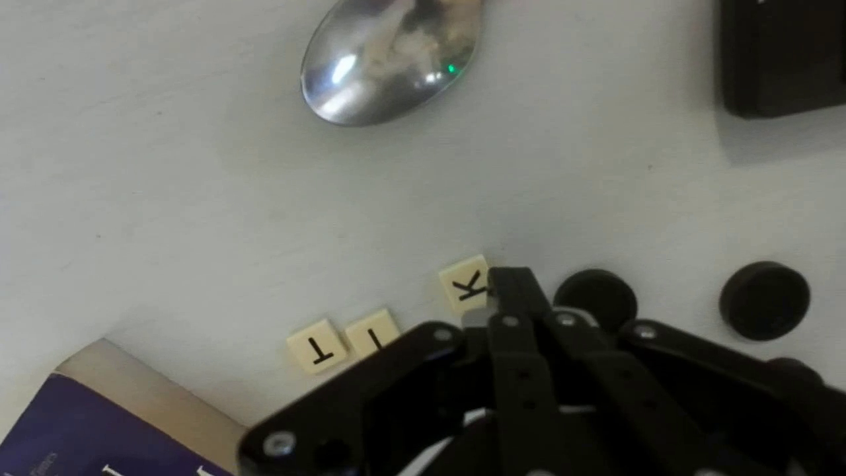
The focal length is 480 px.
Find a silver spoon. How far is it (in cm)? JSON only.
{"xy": [389, 62], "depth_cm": 14.4}
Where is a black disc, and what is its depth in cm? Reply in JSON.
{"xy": [599, 298], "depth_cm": 18.5}
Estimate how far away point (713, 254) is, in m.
0.19
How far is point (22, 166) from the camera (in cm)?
17.3
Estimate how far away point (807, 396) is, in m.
0.10
